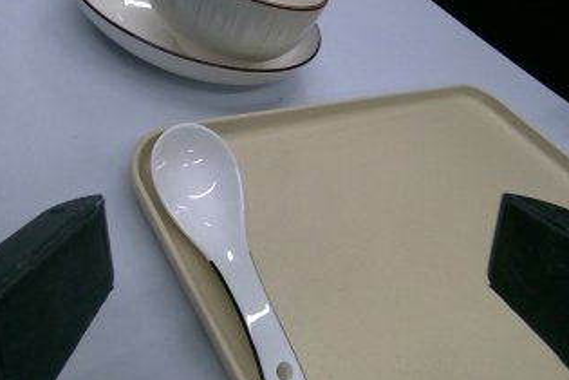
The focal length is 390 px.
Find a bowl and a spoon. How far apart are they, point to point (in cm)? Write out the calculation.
Bowl: at (237, 2), depth ≈ 19.6 cm
Spoon: at (214, 212), depth ≈ 17.3 cm
Gap across the image ≈ 10.4 cm
Depth gap = 19.6 - 17.3 = 2.3 cm
Total distance = √(gap across the image² + depth gap²) = √(10.4² + 2.3²) = 10.7 cm
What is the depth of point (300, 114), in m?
0.255
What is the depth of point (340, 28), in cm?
41.4
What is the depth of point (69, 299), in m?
0.073
